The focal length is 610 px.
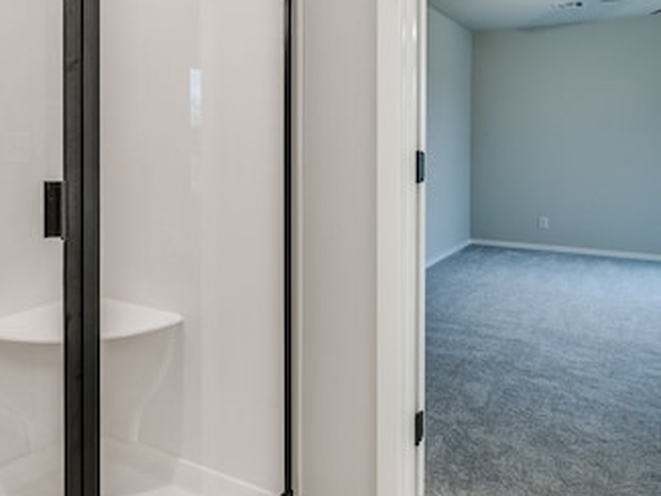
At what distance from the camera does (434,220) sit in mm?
6238

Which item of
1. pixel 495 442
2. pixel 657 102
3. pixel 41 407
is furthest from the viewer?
pixel 657 102

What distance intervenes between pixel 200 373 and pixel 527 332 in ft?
9.12

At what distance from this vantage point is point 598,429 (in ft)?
8.96

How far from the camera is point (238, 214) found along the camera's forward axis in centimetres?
175

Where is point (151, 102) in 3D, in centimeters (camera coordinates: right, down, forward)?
(-45, -36, 145)

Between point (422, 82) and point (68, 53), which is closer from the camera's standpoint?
point (68, 53)

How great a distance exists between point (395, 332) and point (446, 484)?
0.86 m

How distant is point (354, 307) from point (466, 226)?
5.73 meters

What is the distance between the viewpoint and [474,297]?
16.1ft

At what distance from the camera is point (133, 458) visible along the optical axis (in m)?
1.49

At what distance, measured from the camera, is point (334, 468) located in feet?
6.18

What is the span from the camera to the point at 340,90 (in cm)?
171

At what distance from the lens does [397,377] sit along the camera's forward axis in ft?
5.70

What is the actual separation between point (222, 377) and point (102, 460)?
52cm

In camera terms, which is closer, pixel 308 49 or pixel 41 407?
pixel 41 407

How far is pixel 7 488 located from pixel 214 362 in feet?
1.91

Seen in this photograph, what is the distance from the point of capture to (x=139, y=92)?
1.40 metres

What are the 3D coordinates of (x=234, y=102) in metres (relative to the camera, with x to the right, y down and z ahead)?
(-0.27, -0.41, 1.67)

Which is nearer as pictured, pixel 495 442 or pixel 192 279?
pixel 192 279

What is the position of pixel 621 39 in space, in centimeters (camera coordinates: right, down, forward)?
(308, -223, 632)

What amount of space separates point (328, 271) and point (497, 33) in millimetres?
6020

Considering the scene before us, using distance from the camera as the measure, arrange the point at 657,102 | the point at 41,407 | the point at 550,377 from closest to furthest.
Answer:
the point at 41,407, the point at 550,377, the point at 657,102
